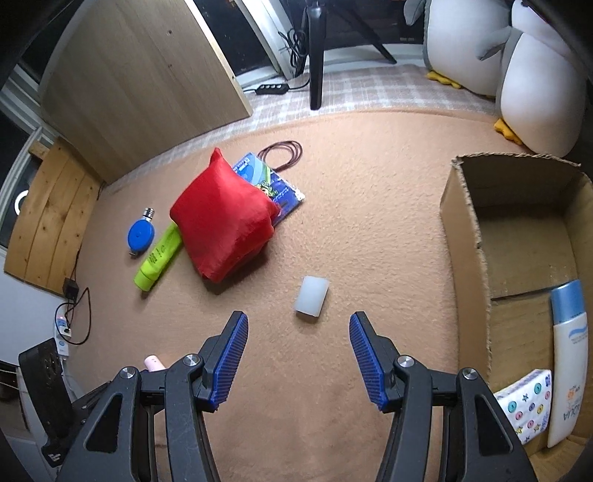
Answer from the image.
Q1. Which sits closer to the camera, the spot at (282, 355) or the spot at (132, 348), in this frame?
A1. The nearer one is the spot at (282, 355).

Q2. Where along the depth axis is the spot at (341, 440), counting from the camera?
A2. The camera is 13.5 cm from the spot at (341, 440).

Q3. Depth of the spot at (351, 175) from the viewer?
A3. Close to 20.8 cm.

